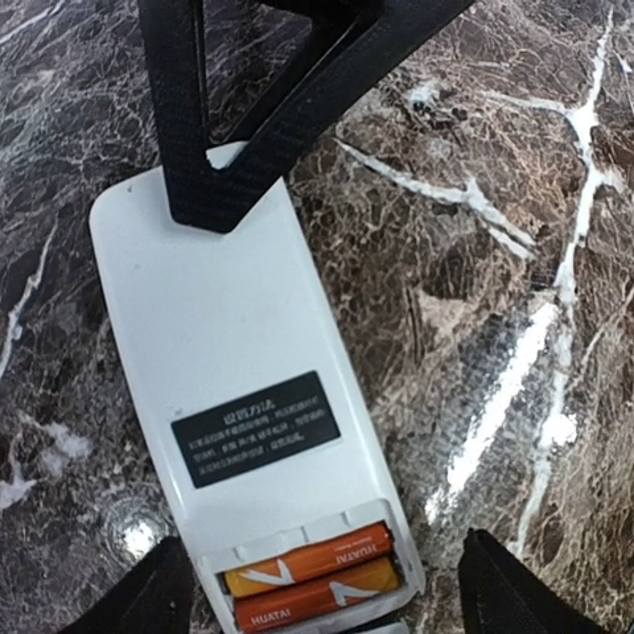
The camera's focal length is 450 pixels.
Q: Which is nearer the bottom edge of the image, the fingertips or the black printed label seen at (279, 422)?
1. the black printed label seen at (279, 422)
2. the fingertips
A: 2.
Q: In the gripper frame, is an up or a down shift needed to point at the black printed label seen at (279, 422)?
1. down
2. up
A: 2.
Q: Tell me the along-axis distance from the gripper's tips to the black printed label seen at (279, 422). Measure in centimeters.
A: 2.1 cm
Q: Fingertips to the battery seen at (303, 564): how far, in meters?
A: 0.008 m
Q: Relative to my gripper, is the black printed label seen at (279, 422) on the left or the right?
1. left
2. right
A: 1.
